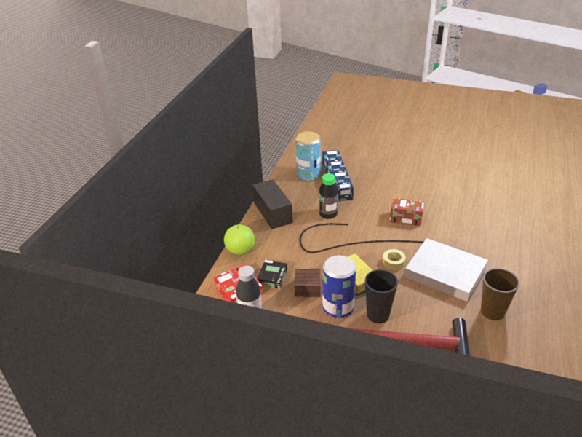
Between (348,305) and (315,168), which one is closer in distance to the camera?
(348,305)

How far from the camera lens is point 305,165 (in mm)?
1573

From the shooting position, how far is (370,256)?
4.462ft

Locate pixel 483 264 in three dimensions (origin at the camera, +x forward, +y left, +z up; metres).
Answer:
(1.289, -0.423, -0.100)

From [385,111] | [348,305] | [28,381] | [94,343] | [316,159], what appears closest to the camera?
[94,343]

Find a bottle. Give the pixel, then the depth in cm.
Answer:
(328, 197), 143.2 cm

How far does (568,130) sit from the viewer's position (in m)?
1.78

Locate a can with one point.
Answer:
(308, 156)

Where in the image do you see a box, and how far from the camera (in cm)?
(273, 204), 142.8 cm

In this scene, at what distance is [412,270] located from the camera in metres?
1.28

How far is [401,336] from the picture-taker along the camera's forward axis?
1138 mm

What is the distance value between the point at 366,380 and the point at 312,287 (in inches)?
28.28

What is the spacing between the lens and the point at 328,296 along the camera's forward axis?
118.1 centimetres

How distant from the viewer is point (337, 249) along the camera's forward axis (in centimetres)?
138.1

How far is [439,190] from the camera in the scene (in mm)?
1555

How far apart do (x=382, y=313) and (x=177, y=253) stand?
908mm

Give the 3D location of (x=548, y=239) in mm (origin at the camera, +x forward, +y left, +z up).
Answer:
(1388, -611, -49)

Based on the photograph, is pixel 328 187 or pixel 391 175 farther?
pixel 391 175

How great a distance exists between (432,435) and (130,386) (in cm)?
33.8

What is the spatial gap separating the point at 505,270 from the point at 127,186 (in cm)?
95.2
